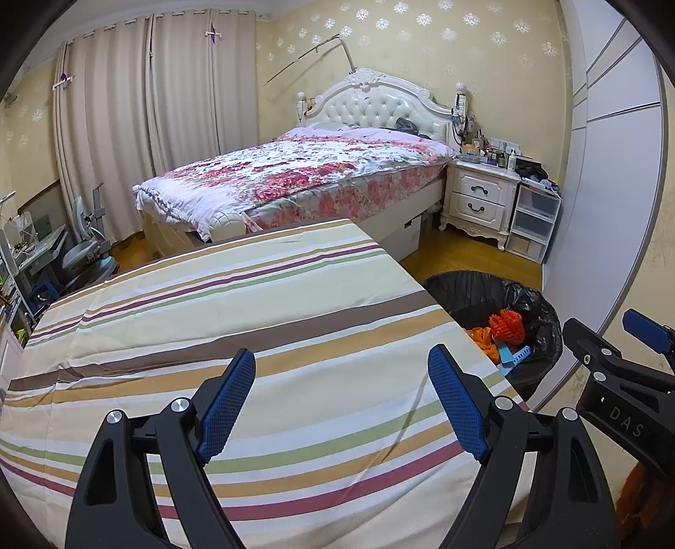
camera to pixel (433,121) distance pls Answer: 177.0 centimetres
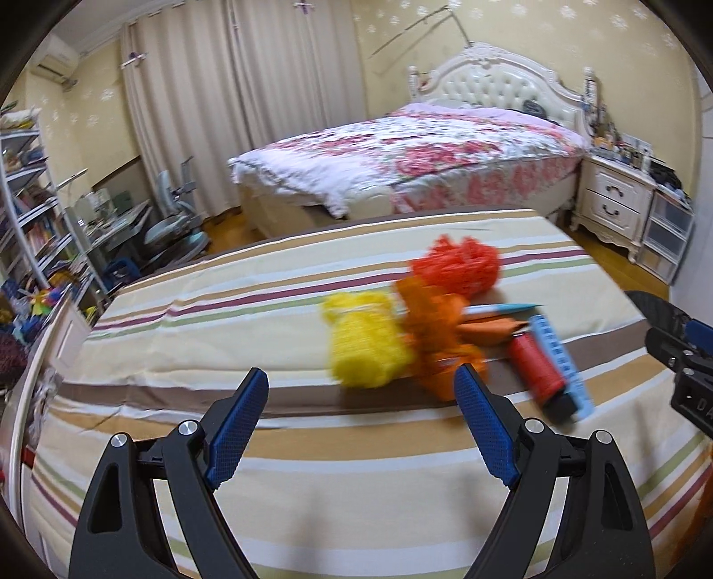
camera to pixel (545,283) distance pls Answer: 23.1 centimetres
